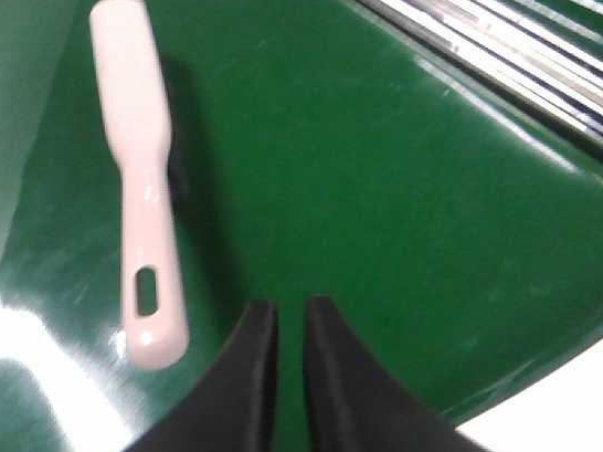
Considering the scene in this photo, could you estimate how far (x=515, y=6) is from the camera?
443 mm

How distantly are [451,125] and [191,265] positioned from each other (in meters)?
0.199

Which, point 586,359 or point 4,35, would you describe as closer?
point 586,359

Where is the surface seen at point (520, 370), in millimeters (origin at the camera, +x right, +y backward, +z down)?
(114, -295, 75)

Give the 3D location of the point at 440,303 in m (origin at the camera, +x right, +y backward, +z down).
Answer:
(0.078, -0.313, 0.043)

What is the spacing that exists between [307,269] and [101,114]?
193 millimetres

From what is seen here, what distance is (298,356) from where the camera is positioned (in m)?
0.326

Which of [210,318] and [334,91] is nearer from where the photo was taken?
[210,318]

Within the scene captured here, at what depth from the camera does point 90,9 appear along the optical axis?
44.8 cm

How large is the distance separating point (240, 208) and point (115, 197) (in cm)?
8.3

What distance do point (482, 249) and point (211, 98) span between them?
0.702 ft

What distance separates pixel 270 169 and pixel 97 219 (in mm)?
115

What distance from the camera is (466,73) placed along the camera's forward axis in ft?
1.340

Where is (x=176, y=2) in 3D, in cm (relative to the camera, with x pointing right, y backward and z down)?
(-10.5, -45.2, -18.8)

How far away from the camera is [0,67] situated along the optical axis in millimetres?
414

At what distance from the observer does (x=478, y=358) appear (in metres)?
0.298

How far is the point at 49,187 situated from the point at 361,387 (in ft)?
1.084

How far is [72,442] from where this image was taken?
28.0cm

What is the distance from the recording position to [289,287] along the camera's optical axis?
0.320 metres

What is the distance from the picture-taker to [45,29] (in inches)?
17.14

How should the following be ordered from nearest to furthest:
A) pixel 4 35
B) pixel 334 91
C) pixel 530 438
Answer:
pixel 530 438, pixel 334 91, pixel 4 35

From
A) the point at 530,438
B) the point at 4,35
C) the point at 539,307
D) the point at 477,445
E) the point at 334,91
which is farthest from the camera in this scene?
the point at 4,35

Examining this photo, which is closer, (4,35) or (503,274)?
(503,274)
